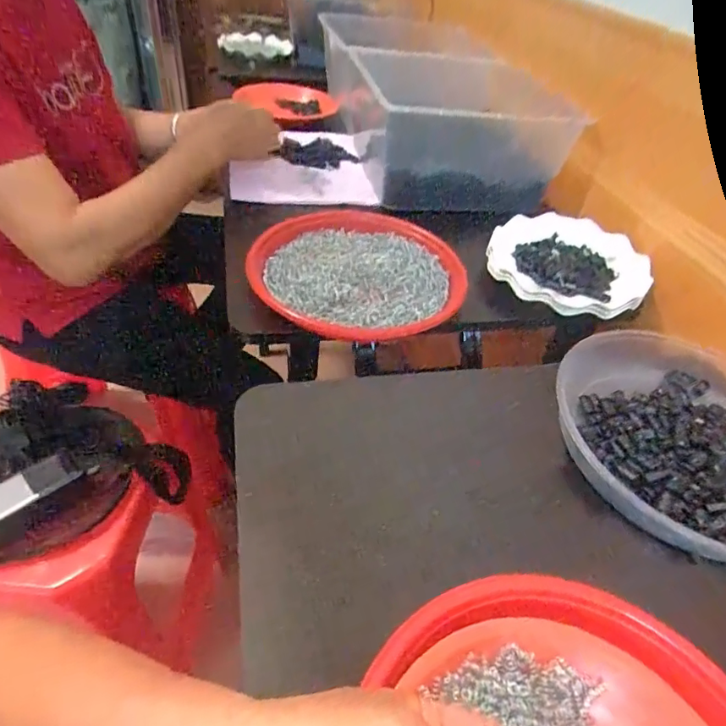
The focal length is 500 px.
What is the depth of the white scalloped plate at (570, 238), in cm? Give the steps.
Endpoints: (491, 234), (646, 294)
Physical size ≈ 19.9 cm
Size in pixels = sqrt((646 - 491)^2 + (294 - 234)^2) = 166 px
Distance from the camera = focal length * physical size / size in pixels = 500 * 19.9 / 166 = 59.9 cm
